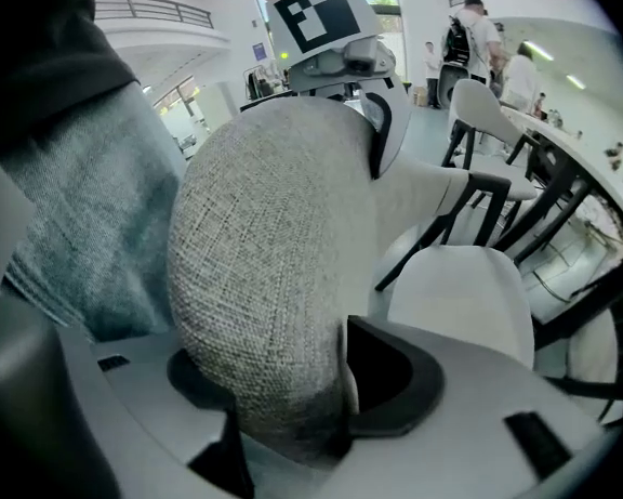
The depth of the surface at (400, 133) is 13 cm.
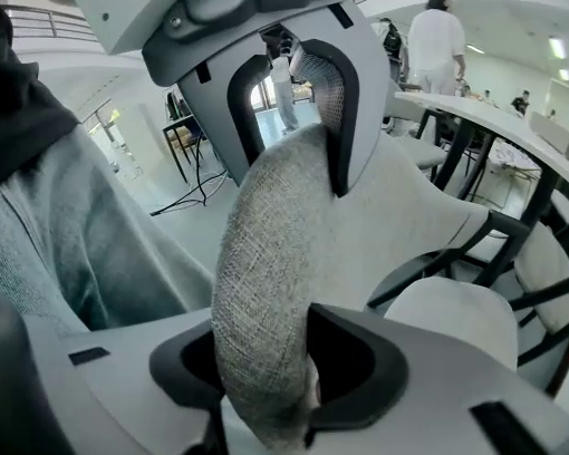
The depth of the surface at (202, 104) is 7 cm.
